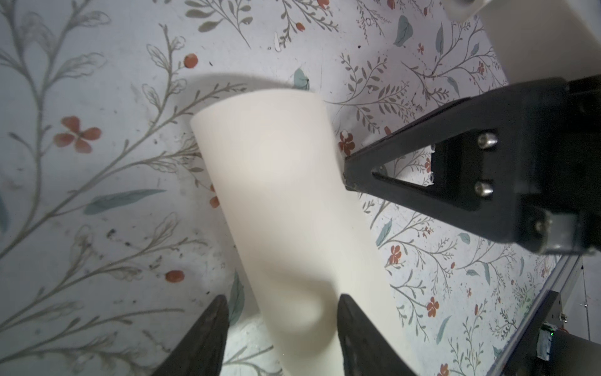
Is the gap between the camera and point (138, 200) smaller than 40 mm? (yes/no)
no
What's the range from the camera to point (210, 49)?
110 mm
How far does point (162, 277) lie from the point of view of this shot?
98 mm
